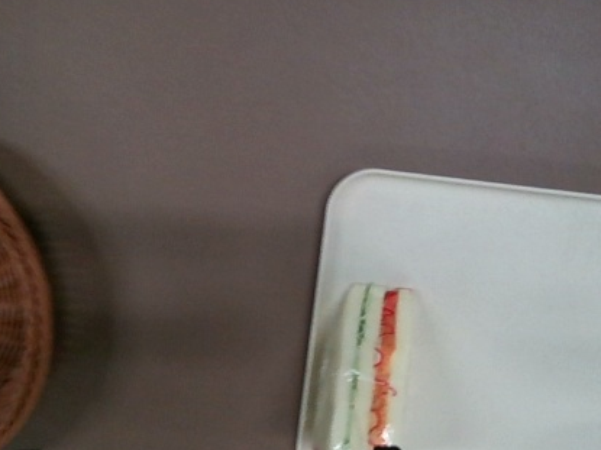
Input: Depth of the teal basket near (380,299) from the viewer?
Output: I can't spot any teal basket.
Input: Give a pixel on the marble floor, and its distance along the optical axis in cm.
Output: No marble floor in view, so I can't say.
Input: Distance of point (542,323) from the lens?
Output: Point (542,323) has a depth from the camera of 43.9 cm.
Input: tray visible?
Output: yes
